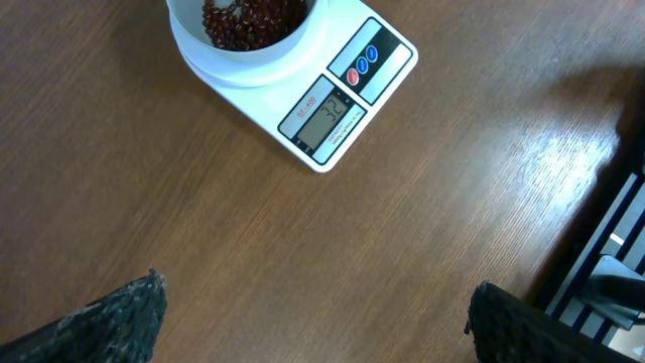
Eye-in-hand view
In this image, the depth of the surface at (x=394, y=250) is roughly 0.309 metres.
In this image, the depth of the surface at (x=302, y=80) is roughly 0.301 metres.
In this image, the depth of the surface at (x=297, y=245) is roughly 0.309 metres.
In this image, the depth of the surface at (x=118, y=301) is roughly 0.074 metres.
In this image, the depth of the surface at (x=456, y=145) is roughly 0.319 metres.
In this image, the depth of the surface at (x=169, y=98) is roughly 0.324 metres.
